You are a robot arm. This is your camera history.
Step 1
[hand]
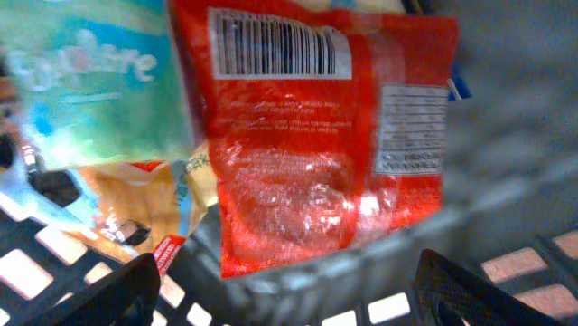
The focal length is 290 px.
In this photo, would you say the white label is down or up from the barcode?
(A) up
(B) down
B
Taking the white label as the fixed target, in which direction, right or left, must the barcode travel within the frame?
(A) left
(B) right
B
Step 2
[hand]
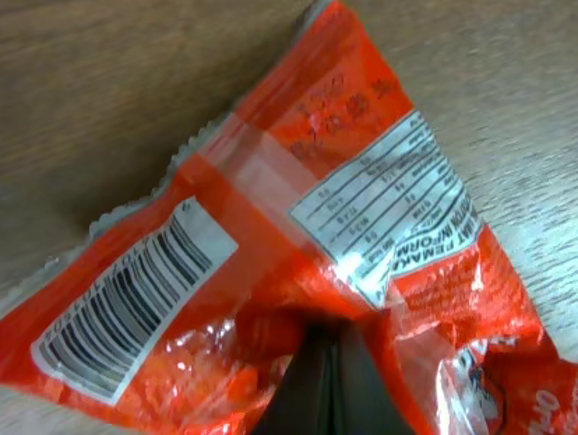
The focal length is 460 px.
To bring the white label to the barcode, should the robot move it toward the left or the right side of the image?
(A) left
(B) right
A
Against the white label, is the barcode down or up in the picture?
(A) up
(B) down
B
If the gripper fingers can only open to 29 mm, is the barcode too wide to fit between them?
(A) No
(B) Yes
A
